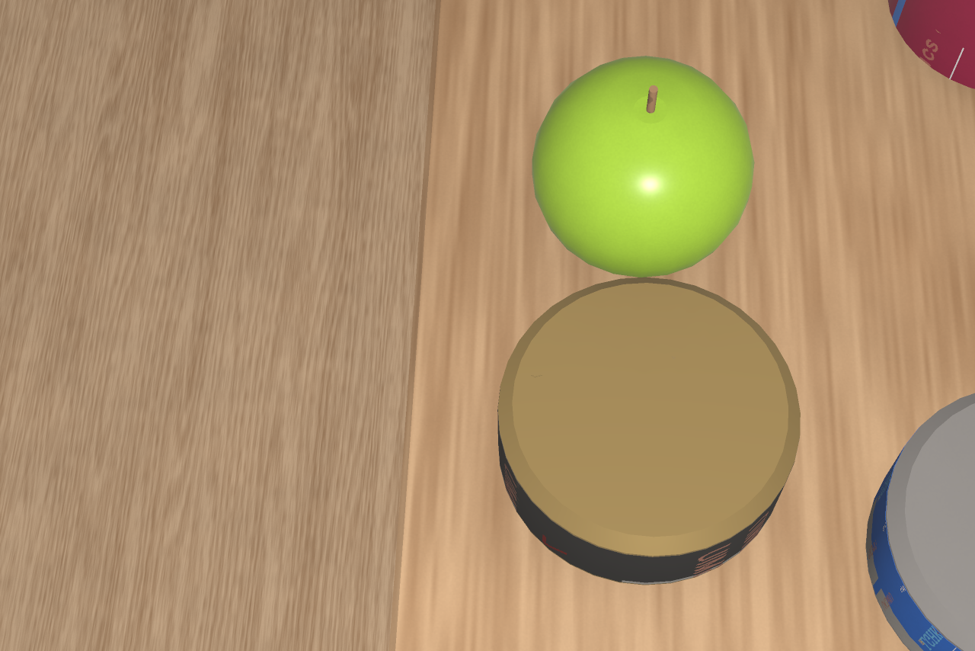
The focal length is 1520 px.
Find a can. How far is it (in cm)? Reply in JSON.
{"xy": [646, 430], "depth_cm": 42.1}
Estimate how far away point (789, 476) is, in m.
0.452
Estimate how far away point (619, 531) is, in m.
0.408
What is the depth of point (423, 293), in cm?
48.1
